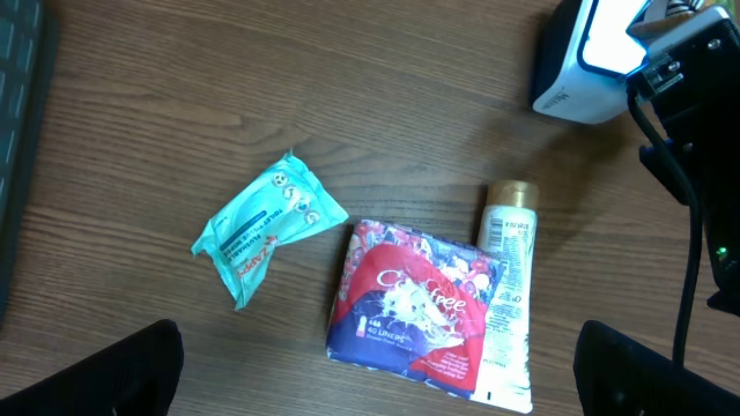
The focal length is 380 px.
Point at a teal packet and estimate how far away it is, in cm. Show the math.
Pixel: (283, 208)
Opposite edges: (218, 269), (320, 182)
Size in the image = sqrt((320 - 218)**2 + (269 - 182)**2) = 134 px
True size ~ 12.1 cm
Depth = focal length * true size / size in the image = 380 * 12.1 / 134 = 34.3 cm
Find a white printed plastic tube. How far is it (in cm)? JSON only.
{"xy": [510, 214], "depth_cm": 34.0}
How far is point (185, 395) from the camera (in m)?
0.33
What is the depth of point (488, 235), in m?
0.35
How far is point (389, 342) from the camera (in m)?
0.30
